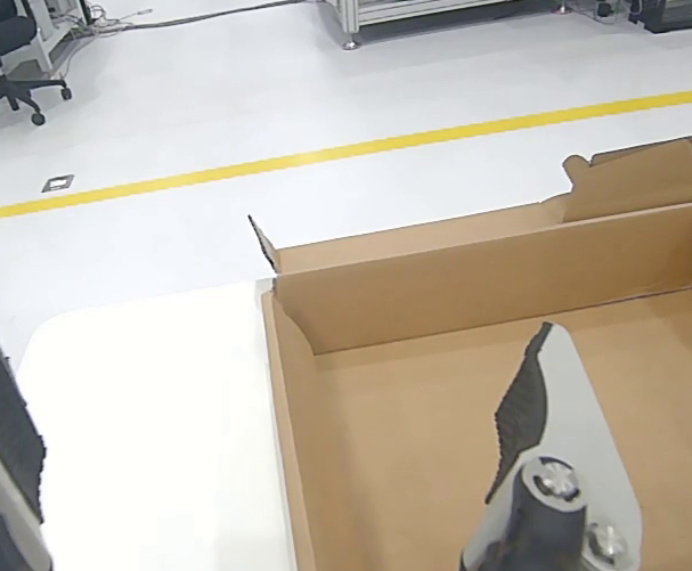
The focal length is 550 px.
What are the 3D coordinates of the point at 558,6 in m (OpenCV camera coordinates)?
(1.164, -1.545, 3.220)

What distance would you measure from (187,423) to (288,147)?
196.0 centimetres

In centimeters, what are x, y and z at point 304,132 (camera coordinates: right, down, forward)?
(-17.2, -64.3, 231.0)

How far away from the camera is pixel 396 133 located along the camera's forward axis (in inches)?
87.78

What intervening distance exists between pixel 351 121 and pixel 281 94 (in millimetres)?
477

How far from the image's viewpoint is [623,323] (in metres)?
0.417

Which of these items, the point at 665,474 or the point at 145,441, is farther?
the point at 145,441

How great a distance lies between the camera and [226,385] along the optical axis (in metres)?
0.403

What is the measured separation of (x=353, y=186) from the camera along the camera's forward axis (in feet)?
6.420

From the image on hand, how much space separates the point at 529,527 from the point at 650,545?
26.7 centimetres

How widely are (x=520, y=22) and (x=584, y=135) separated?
4.164ft

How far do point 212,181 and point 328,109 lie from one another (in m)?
0.703

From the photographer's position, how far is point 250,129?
2.366 m

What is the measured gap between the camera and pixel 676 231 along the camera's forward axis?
1.381 feet

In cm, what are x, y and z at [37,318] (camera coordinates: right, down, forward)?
(-93.7, 10.0, 152.7)

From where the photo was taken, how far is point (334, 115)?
7.865ft

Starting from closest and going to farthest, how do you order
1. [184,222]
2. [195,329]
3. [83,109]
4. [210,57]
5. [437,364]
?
[437,364], [195,329], [184,222], [83,109], [210,57]

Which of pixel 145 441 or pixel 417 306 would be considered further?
pixel 417 306

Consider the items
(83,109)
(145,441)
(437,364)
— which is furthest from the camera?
(83,109)

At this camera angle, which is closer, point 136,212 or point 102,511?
point 102,511

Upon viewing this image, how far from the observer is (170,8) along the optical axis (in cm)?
398.3

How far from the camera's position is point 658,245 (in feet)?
1.390

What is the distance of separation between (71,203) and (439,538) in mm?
2107
